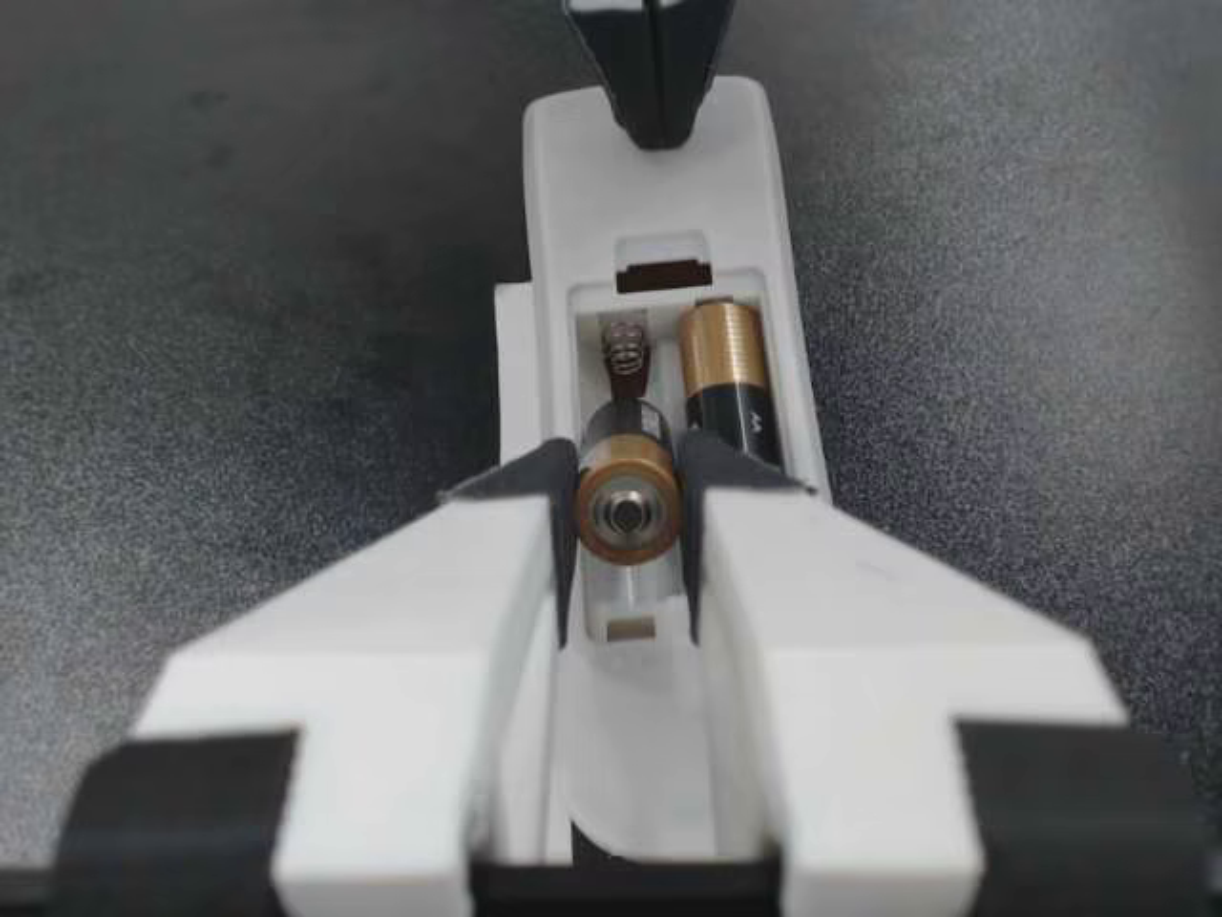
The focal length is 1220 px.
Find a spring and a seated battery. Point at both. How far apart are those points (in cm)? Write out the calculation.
Spring: pixel (621, 348), depth: about 20.3 cm
Seated battery: pixel (730, 383), depth: about 19.4 cm
Offset across the image: about 1.8 cm
Depth offset = 20.3 - 19.4 = 0.9 cm
Distance = sqrt(offset across the image^2 + depth offset^2) = sqrt(1.8^2 + 0.9^2) = 2.0 cm
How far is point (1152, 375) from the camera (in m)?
0.217
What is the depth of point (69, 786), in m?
0.194
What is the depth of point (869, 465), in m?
0.212
